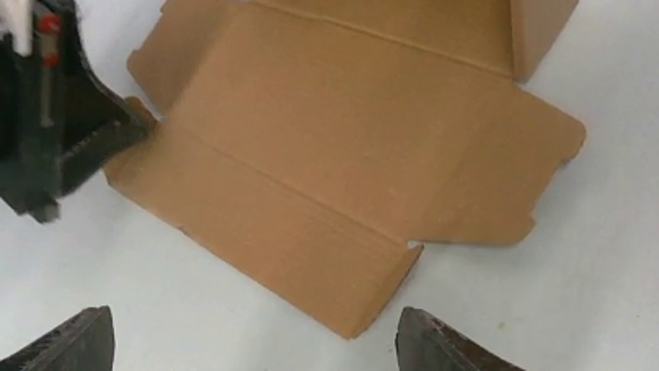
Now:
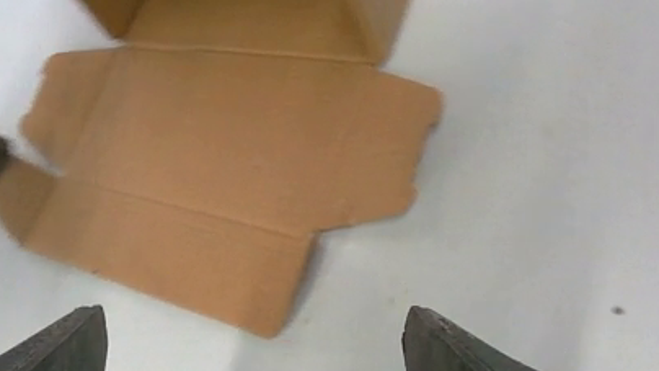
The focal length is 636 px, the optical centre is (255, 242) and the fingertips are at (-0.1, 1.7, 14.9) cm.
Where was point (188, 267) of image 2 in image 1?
[277, 246]
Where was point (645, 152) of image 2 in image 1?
out of view
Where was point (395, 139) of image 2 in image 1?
[522, 164]
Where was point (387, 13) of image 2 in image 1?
[544, 29]
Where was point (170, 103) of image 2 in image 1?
[289, 70]
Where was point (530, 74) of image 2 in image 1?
out of view
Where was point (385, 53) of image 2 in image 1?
[530, 69]
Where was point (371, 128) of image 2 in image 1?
[499, 147]
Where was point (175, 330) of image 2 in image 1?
[253, 309]
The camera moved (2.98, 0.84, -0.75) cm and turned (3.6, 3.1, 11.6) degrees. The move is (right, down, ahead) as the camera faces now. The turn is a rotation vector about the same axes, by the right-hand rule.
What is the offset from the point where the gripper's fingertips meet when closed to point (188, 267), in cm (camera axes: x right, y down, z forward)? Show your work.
Match in image 1: (277, 246)
Lens distortion: small
Corrected for the turn = (277, 246) rotated by (-3.6, -3.1, -11.6) degrees = (247, 285)
Parallax in x = 247 − 188 = 59 px
Pixels from centre = 247 − 255 = -8 px
Depth = (focal length × move right − pixels from centre × move ahead) ÷ parallax = (636 × 2.98 − (-8) × (-0.75)) ÷ 59 = (1895.28 − 6) ÷ 59 = 1889.28 ÷ 59 = 32.0 cm
Right of the camera = (x − centre x) × depth ÷ focal length = (188 − 255) × 32.0 ÷ 636 = -3.4 cm
Down from the camera = (y − centre y) × depth ÷ focal length = (267 − 242) × 32.0 ÷ 636 = 1.3 cm
From the fingertips = (right, down, depth) − fingertips = (-3.4, 1.3, 32.0) − (-0.1, 1.7, 14.9) = (-3.3, -0.4, 17.1) cm
Between the fingers? no
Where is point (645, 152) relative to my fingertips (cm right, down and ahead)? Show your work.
Match in image 1: out of view, so can't triangulate
Estimated depth ≈ 24.0 cm
Right of the camera ≈ 14.9 cm
Down from the camera ≈ -3.4 cm
From the fingertips = (right, down, depth) − fingertips = (14.9, -3.4, 24.0) − (-0.1, 1.7, 14.9) = (15.0, -5.1, 9.1) cm
Between the fingers? no
